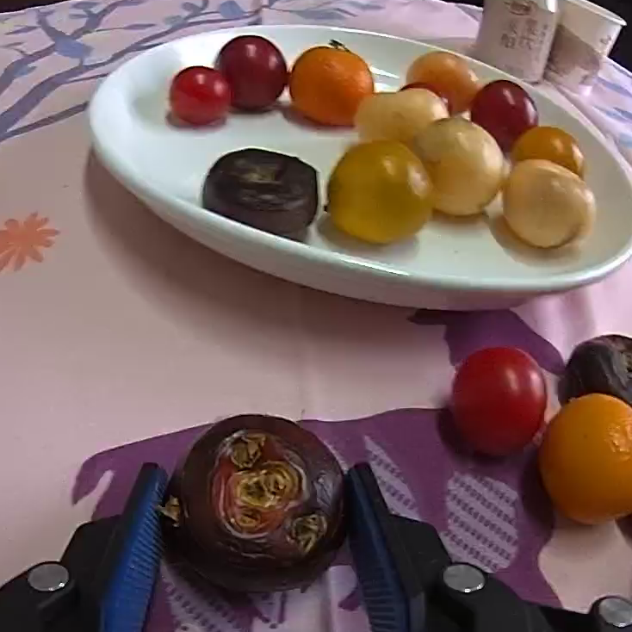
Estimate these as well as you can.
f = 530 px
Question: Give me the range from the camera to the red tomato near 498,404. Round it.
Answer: 13 centimetres

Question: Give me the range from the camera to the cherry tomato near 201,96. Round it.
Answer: 23 centimetres

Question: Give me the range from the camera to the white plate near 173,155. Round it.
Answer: 22 centimetres

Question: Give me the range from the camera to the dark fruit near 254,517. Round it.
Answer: 10 centimetres

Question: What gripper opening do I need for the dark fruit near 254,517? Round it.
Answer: 4 centimetres

